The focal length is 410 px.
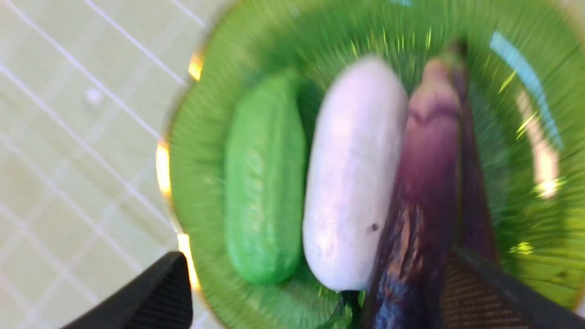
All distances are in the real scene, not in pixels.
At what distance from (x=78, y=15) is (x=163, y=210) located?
0.486ft

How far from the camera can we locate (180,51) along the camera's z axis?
277 millimetres

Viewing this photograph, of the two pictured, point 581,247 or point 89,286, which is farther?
point 89,286

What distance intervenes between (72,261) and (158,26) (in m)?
0.167

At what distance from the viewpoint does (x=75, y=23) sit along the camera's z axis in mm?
286

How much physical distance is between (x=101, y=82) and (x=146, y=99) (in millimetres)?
35

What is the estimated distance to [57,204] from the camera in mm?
282

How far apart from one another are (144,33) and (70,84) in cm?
6.2

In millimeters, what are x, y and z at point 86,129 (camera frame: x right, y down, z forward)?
(-139, -28, 281)

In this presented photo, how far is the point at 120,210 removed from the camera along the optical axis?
0.274 m

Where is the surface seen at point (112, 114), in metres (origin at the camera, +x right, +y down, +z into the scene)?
(-0.121, -0.038, 0.280)

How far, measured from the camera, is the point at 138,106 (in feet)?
0.912

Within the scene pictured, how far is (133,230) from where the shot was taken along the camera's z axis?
0.894 ft

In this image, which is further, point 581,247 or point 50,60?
point 50,60

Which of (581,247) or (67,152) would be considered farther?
(67,152)

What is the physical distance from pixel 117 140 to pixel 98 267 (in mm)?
85

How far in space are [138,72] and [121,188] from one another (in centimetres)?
7.9

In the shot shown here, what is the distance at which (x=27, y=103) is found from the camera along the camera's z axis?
287mm

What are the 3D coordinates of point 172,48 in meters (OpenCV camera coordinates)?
(-0.080, -0.081, 0.278)

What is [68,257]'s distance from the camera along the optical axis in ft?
0.914

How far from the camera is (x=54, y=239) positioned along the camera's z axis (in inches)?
11.09
